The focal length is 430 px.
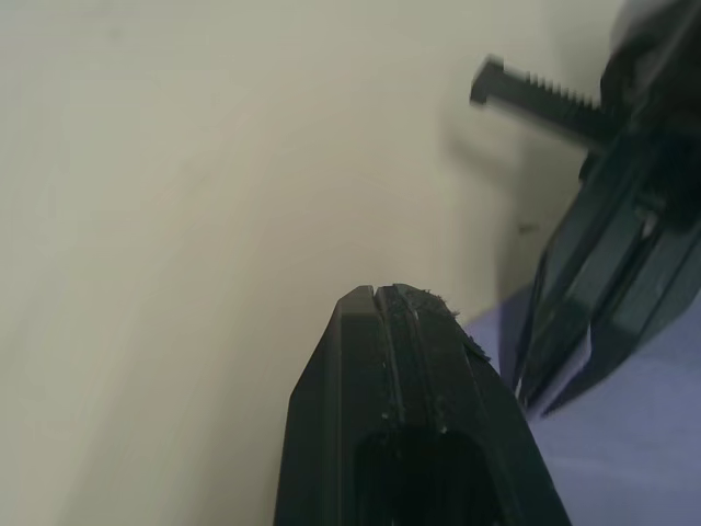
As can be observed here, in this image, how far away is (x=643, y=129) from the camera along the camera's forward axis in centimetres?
10.0

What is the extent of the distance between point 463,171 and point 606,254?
65mm

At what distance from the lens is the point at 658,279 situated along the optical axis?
93 mm

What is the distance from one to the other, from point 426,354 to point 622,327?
5.6cm

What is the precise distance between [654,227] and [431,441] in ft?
0.249

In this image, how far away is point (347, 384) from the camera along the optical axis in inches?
2.42

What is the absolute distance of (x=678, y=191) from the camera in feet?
0.310

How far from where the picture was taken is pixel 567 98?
0.419ft

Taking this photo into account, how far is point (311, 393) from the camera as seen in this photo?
0.065 metres

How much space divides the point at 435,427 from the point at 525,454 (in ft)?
0.042

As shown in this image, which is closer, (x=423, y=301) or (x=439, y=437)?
(x=439, y=437)

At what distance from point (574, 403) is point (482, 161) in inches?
3.36

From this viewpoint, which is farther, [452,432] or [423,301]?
[423,301]

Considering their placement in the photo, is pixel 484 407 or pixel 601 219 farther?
pixel 601 219

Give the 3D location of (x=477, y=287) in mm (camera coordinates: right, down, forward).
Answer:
(37, 7, 126)

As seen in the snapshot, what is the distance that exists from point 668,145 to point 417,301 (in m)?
0.071

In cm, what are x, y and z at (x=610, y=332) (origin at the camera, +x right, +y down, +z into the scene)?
(5.7, 1.6, 9.4)

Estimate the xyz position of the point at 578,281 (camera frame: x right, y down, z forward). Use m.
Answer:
(0.052, 0.004, 0.097)

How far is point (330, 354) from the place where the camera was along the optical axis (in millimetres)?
69

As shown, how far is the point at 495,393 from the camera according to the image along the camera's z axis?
0.208 feet

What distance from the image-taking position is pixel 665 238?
0.094 metres
